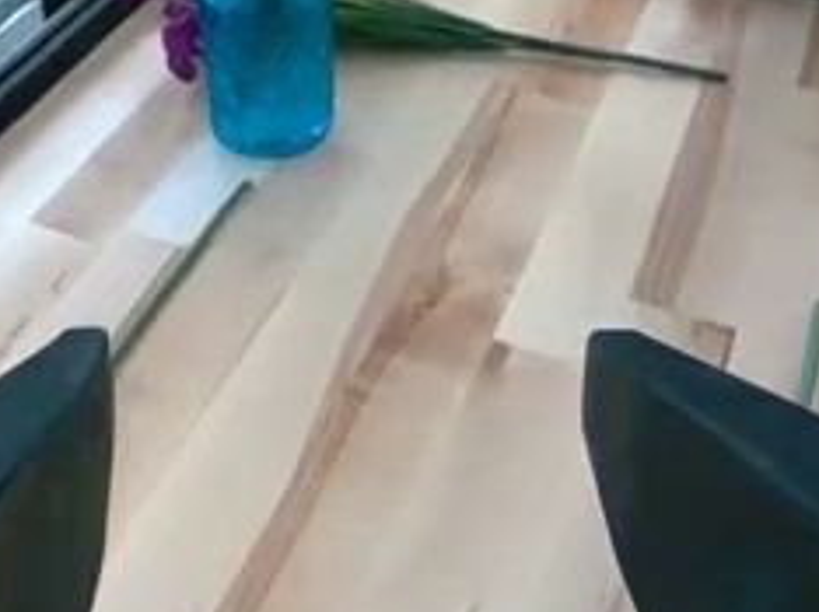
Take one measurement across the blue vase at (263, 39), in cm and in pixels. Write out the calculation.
True size ≈ 6.3 cm
Edge pixels: (203, 45), (335, 32)
Apparent size = √((335 - 203)² + (45 - 32)²) = 133 px
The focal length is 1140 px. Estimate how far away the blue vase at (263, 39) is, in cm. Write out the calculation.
Depth = focal length · true size / apparent size = 1140 · 6.3 / 133 = 54.0 cm
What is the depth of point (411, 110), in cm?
57.9
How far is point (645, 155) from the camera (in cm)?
54.0
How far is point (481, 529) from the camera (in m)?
0.390
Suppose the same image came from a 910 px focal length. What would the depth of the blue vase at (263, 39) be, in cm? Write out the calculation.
Depth = focal length · true size / apparent size = 910 · 6.3 / 133 = 43.1 cm
